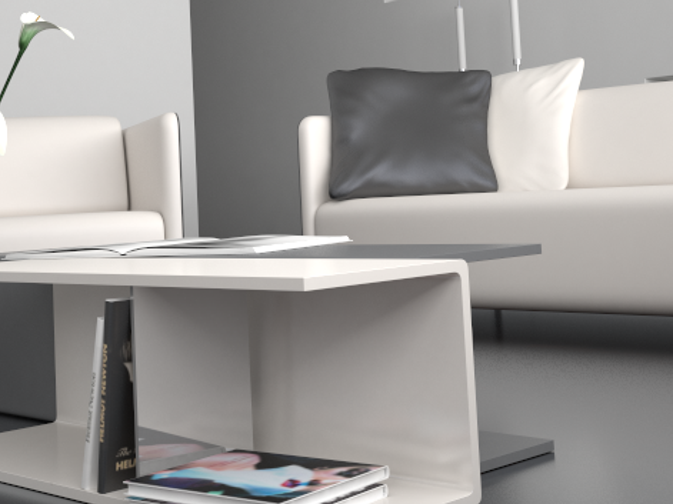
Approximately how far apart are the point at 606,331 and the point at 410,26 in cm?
393

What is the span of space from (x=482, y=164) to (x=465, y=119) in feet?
0.57

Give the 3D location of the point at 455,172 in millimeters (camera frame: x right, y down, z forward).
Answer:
(378, -256, 4013)

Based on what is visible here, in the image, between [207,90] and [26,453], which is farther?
[207,90]

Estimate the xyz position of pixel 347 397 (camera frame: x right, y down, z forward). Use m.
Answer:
(0.02, 0.20, 1.82)

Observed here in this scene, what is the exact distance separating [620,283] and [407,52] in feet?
13.1

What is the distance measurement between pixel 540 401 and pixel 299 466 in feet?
2.68

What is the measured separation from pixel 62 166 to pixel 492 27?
10.6 feet

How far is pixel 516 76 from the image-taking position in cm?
420

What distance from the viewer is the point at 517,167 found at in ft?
13.3

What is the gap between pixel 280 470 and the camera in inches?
67.1

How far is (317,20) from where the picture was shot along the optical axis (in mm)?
7619

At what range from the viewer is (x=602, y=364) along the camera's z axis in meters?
2.85

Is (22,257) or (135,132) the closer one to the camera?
(22,257)

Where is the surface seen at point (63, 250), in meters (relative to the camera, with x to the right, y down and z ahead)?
(-0.50, 0.00, 2.31)

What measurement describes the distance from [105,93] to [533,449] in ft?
14.2

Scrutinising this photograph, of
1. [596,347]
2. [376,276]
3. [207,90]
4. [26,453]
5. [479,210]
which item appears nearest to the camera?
[376,276]

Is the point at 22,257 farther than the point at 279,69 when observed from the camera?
No

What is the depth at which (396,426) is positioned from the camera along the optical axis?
1.76m

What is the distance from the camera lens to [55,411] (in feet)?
7.96

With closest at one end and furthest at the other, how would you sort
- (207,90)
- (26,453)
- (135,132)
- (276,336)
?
(276,336)
(26,453)
(135,132)
(207,90)

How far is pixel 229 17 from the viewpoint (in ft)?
27.1

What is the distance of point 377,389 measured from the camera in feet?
5.84
